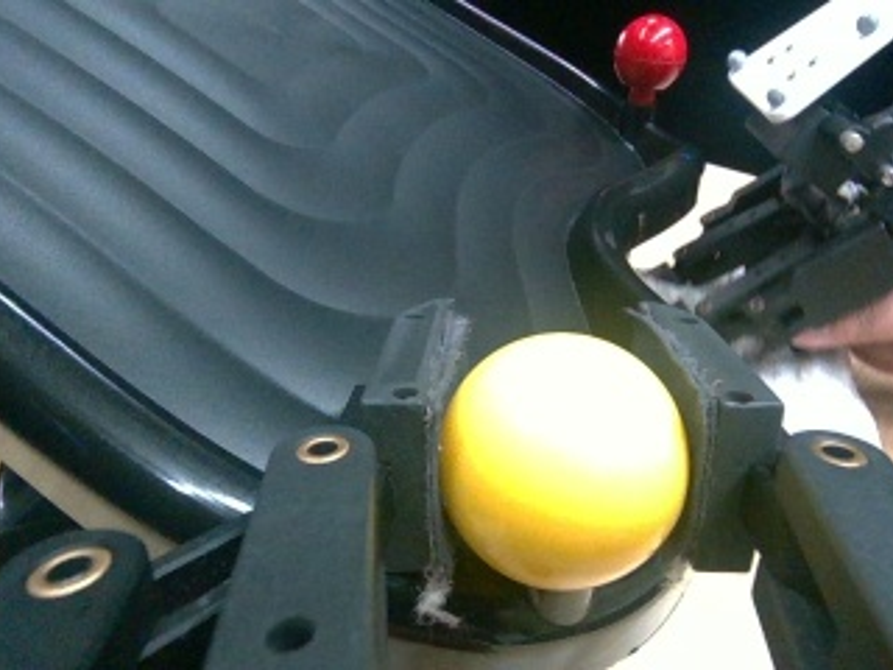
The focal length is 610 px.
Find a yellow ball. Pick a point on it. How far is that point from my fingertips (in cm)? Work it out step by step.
Where the fingertips would meet: at (540, 376), depth: about 11.4 cm
Yellow ball: at (565, 459), depth: about 7.6 cm
Ahead = object depth - fingertip depth = 7.6 - 11.4 = -3.8 cm
Right of the fingertips: about 0.0 cm
Down from the fingertips: about 0.8 cm
Straight-line distance = sqrt(ahead^2 + right^2 + down^2) = sqrt((-3.8)^2 + 0.0^2 + 0.8^2) = 3.9 cm
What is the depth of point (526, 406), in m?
0.081
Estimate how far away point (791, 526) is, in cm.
6.7
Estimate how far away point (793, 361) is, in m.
0.252
